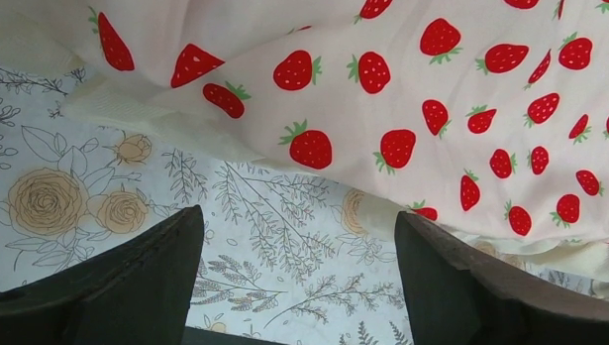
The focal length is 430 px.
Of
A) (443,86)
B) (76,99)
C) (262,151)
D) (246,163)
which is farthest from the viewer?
(246,163)

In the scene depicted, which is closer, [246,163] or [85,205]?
[85,205]

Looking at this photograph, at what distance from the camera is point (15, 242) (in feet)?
0.781

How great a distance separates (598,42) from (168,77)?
198 mm

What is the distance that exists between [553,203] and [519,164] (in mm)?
32

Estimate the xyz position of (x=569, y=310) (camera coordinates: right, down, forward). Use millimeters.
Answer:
(41, 21, 64)

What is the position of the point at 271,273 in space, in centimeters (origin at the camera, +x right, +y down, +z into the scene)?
(-2.3, 7.2, 30.7)

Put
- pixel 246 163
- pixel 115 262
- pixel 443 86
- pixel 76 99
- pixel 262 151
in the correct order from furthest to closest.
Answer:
1. pixel 246 163
2. pixel 76 99
3. pixel 443 86
4. pixel 262 151
5. pixel 115 262

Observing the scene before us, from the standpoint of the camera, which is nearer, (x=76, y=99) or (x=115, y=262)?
(x=115, y=262)

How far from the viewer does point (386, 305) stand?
0.354m

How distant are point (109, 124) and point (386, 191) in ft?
0.558

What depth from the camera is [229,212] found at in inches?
11.42

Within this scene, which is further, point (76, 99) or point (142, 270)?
point (76, 99)

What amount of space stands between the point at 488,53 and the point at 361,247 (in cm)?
20.0

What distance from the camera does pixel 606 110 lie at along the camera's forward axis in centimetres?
23.9

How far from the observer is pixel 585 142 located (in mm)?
242

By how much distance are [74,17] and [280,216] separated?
209 millimetres

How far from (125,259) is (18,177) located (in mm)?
185

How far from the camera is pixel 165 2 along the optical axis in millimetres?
110

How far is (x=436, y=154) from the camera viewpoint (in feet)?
0.614

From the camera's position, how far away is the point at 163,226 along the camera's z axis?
0.123 m

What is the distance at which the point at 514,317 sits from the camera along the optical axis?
0.219ft

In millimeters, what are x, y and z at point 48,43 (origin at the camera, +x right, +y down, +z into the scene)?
(-83, -42, 136)
